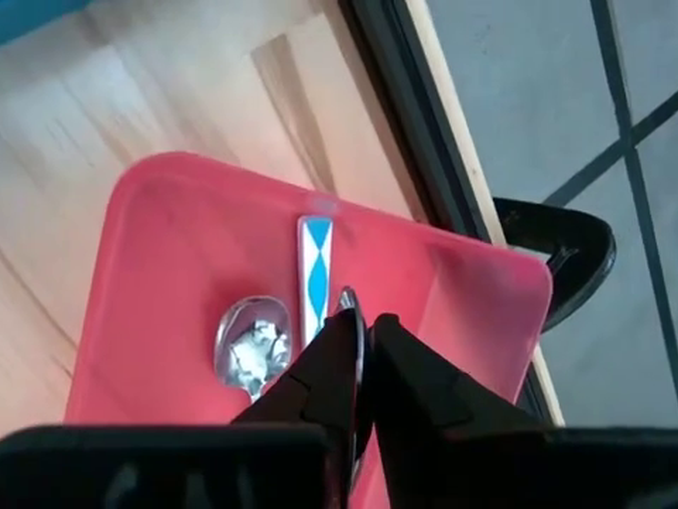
Q1. Find the distance between the surface at (71, 300) and the teal-and-white striped handle at (314, 276).
[1] 0.05 m
[2] 0.20 m
[3] 0.10 m
[4] 0.03 m
A1. 3

Q2. I'm checking: the teal-and-white striped handle at (314, 276) further than 0.1 m from the camera?
[1] No
[2] Yes
A2. 2

Q3. Let me know the depth of the surface at (552, 135).
[1] 3.06 m
[2] 0.33 m
[3] 0.69 m
[4] 1.45 m
A3. 4

Q4. I need to know if the surface at (332, 255) is closer than 0.4 m to the camera.
[1] Yes
[2] No
A4. 1

